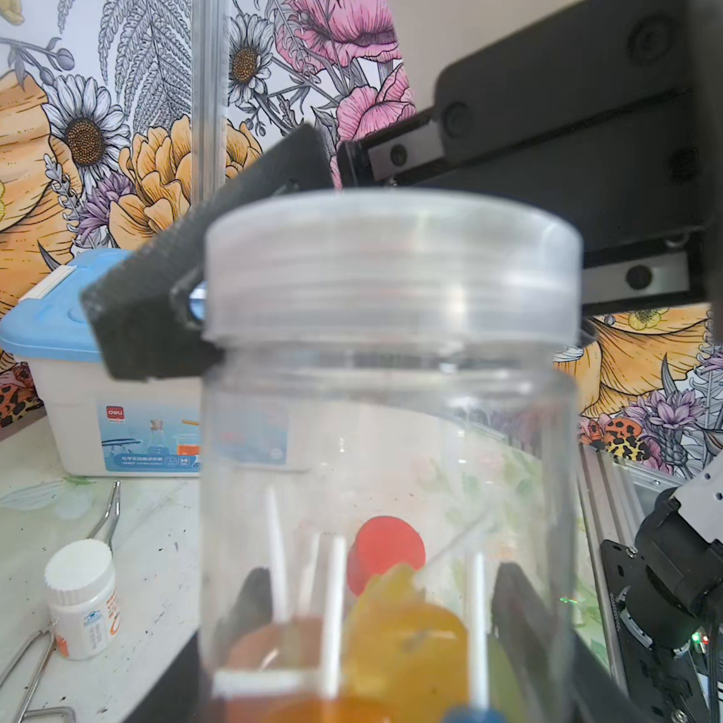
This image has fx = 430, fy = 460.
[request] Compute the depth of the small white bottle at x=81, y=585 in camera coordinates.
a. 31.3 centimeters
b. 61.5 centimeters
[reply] a
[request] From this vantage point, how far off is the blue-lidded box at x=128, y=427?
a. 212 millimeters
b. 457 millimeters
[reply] b
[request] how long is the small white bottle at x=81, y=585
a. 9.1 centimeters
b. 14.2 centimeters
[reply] a
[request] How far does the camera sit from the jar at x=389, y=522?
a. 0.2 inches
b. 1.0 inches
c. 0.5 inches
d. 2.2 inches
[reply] d
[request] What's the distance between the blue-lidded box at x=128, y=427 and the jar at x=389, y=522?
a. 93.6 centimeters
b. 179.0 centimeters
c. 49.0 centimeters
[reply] c
